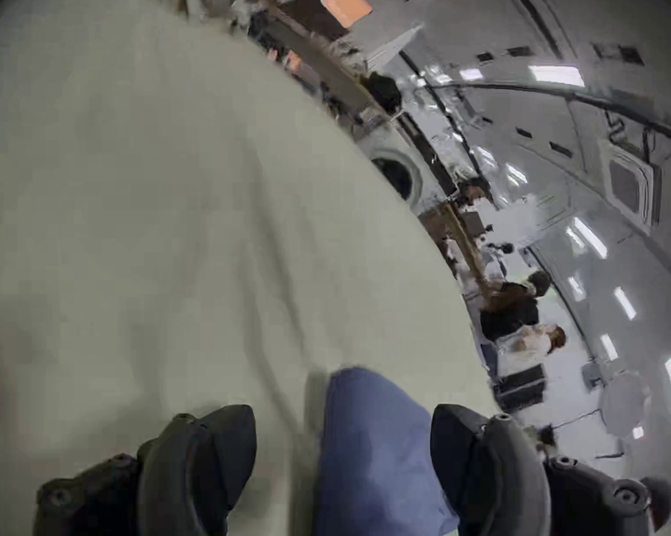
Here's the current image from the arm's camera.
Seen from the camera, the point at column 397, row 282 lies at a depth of 0.37 m.
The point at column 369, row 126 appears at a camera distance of 1.22 m.
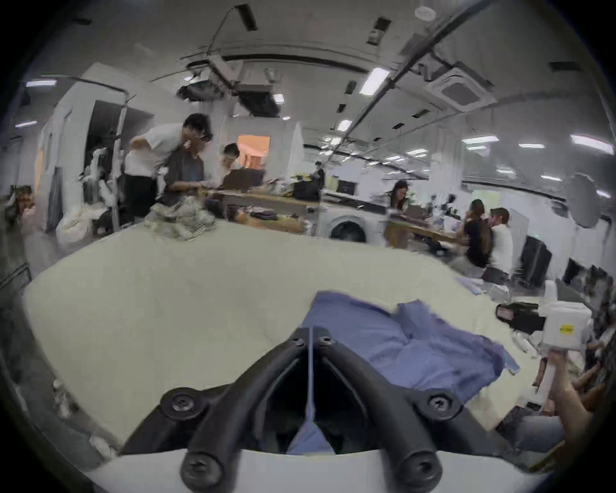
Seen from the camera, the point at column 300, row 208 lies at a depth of 1.45 m.
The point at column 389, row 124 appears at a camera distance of 6.57 m.
